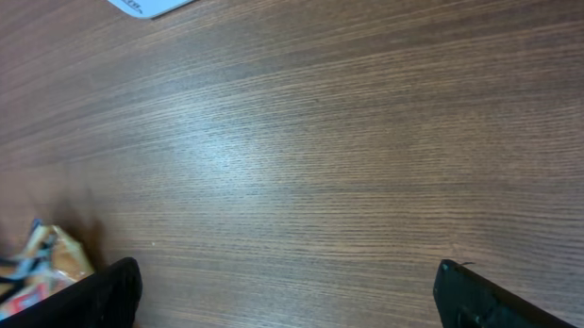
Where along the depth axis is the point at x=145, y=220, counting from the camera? 31.0 cm
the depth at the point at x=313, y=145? 24.2 cm
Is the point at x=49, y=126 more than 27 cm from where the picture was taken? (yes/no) Yes
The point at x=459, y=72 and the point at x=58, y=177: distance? 43.2 cm
